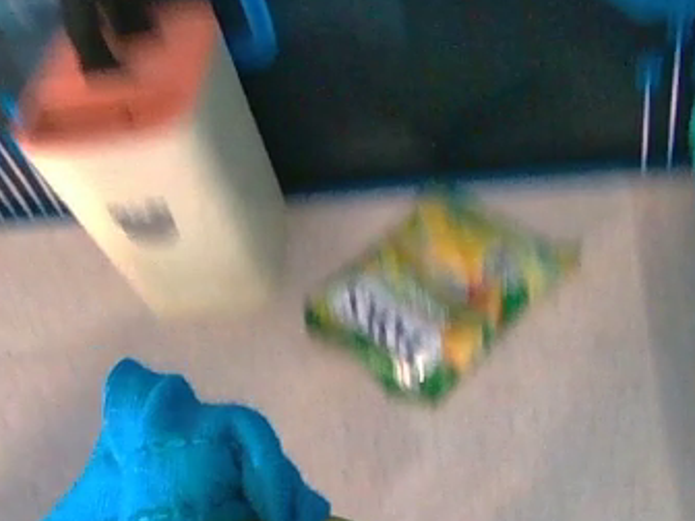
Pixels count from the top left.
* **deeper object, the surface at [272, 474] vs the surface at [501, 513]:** the surface at [501, 513]
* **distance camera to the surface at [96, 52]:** 20.7 inches
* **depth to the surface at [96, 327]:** 26.6 inches
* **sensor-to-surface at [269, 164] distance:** 27.7 inches
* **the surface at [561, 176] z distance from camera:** 26.1 inches
